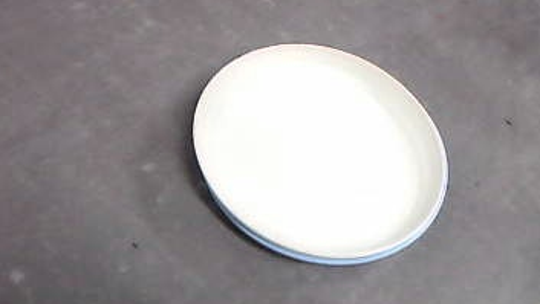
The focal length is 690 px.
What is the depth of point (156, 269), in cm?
50.2
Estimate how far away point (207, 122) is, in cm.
53.7
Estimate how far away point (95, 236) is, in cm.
50.5
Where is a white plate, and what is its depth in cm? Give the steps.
Location: (322, 158)
Edges: (196, 114), (443, 196)
Apparent size = sqrt((443 - 196)**2 + (196 - 114)**2) = 260 px
Physical size ~ 20.2 cm
Distance = focal length * physical size / apparent size = 690 * 20.2 / 260 = 53.6 cm
